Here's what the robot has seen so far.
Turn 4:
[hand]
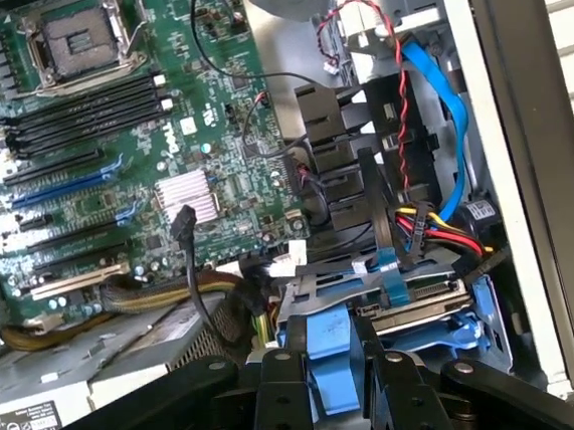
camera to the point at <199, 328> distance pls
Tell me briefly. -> Maybe 26.3 centimetres.
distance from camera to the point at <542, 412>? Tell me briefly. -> The camera is 8.1 centimetres from the point at <542, 412>.
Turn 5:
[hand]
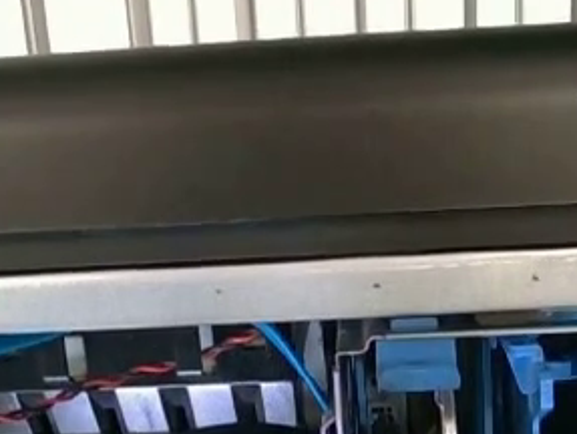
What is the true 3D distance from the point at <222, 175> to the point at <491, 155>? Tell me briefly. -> Somewhere around 4.6 centimetres.
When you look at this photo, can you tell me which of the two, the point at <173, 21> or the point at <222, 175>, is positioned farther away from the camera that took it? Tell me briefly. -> The more distant is the point at <173, 21>.
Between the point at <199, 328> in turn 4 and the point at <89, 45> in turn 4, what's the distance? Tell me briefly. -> They're about 26.4 centimetres apart.
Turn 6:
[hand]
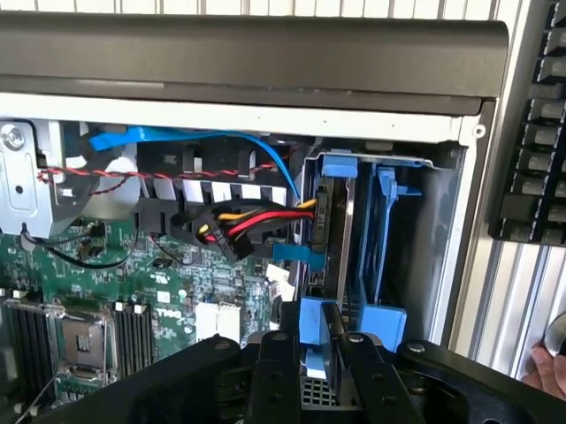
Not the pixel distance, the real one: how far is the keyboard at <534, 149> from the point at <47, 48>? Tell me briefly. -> 32.1 centimetres or so.
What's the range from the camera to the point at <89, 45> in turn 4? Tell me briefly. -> That's 34.8 centimetres.
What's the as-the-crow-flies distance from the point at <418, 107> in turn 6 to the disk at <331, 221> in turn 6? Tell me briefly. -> They're about 6.7 centimetres apart.
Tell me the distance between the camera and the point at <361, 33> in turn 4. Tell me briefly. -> Close to 19.6 centimetres.
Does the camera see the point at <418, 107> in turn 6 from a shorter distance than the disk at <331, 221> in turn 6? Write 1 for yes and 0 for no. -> 1
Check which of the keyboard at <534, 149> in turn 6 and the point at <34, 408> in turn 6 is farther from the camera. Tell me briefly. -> The point at <34, 408> in turn 6, I'd say.
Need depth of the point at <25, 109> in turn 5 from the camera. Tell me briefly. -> I'd estimate 14.3 centimetres.
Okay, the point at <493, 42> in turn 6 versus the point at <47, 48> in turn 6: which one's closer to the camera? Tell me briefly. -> Looks like the point at <493, 42> in turn 6.
